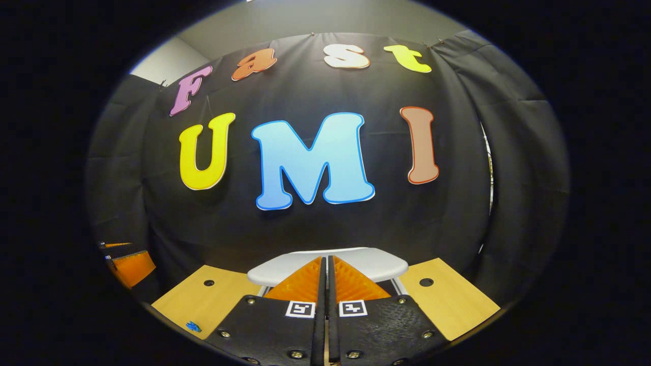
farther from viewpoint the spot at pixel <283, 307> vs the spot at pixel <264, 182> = The spot at pixel <264, 182>.
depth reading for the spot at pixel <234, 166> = 46.2 centimeters.
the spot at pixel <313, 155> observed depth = 44.7 centimeters.
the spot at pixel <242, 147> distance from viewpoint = 45.8 centimeters.
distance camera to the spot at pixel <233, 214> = 48.0 centimeters.
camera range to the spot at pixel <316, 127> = 45.2 centimeters.
